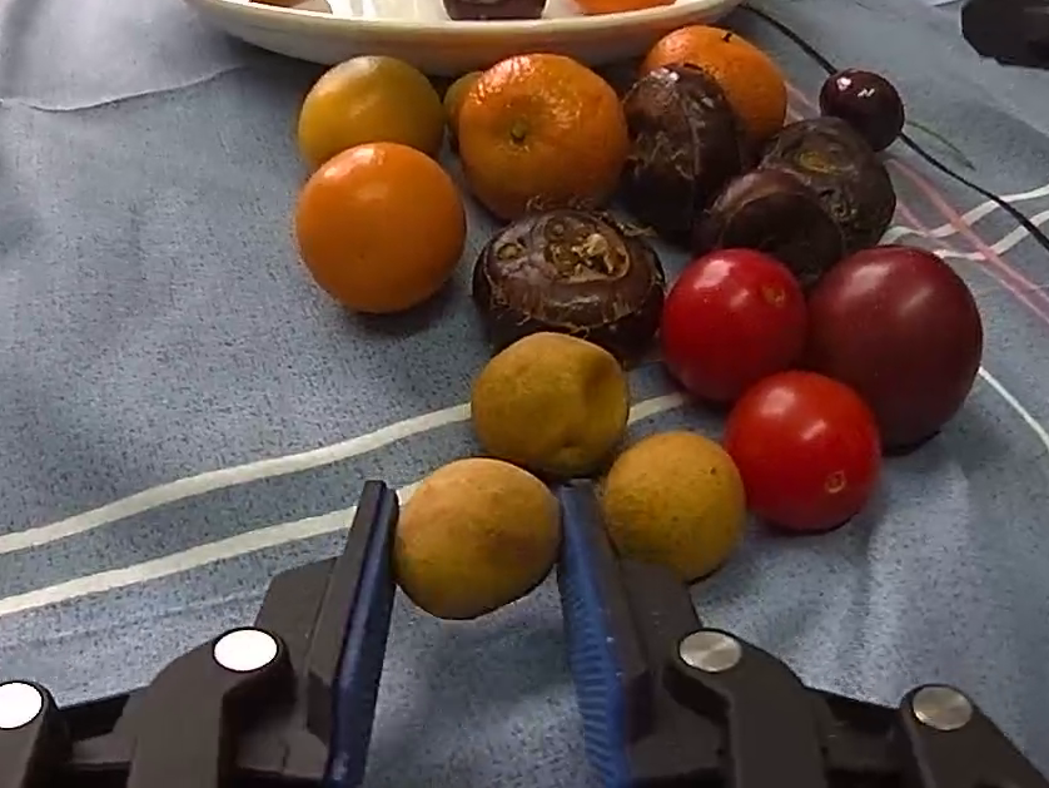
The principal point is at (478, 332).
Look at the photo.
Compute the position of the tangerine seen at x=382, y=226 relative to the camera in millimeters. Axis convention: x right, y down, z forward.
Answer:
-19, -19, 158
